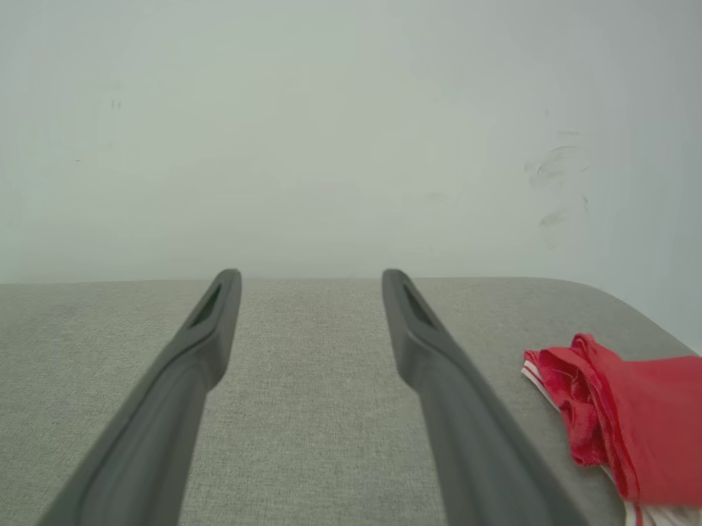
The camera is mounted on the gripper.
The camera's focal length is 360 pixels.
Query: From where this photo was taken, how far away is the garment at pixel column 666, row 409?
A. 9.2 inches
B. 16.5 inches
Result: A. 9.2 inches
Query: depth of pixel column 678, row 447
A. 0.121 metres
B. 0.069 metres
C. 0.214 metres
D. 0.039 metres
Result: C. 0.214 metres
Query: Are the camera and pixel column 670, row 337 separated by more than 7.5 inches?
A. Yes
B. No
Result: A. Yes
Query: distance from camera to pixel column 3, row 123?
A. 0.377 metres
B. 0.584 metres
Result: B. 0.584 metres
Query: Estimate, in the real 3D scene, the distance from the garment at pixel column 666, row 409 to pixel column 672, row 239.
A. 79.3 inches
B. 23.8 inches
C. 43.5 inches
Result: B. 23.8 inches
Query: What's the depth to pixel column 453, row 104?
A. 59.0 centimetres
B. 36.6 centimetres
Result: A. 59.0 centimetres
